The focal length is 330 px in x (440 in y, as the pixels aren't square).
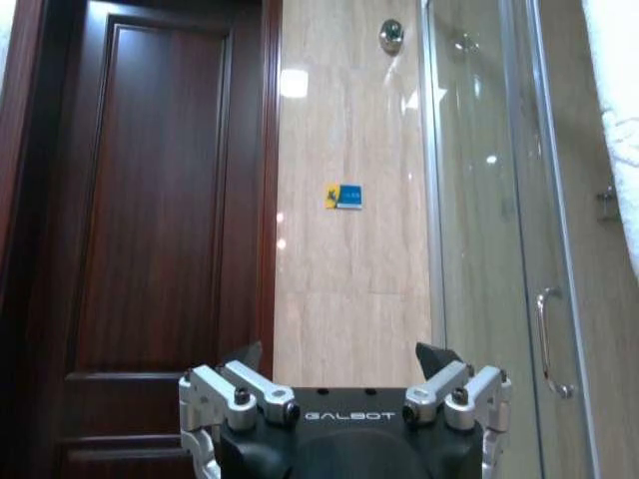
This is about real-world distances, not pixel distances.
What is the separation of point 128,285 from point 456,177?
3.571 feet

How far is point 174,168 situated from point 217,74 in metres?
0.312

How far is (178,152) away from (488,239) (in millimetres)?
1007

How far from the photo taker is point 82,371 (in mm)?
969

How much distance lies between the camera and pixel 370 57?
1.177 m

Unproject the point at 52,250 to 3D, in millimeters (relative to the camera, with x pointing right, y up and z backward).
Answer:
(-866, -18, -1011)

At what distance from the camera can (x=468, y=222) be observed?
3.157 feet

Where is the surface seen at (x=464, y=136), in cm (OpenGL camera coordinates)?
(43.8, 25.5, -102.8)

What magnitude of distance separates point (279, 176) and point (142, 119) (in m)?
0.519

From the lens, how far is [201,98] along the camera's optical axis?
3.831 ft

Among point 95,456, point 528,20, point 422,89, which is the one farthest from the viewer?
point 422,89

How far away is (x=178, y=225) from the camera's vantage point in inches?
42.52

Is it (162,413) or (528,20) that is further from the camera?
(162,413)

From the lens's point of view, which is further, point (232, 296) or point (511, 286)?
point (232, 296)

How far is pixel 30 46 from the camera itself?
991 mm

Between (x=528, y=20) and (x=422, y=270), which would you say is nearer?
(x=528, y=20)

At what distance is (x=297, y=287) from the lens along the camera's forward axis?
1.001 metres

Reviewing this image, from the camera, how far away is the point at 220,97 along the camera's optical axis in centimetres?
117.9

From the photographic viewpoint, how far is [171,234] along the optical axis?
1.072 metres

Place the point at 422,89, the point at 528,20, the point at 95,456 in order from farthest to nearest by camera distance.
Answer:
1. the point at 422,89
2. the point at 95,456
3. the point at 528,20

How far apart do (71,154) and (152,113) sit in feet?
0.899

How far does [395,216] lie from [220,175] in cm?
61.3

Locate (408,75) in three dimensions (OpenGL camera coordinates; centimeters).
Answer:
(30.2, 46.2, -118.8)
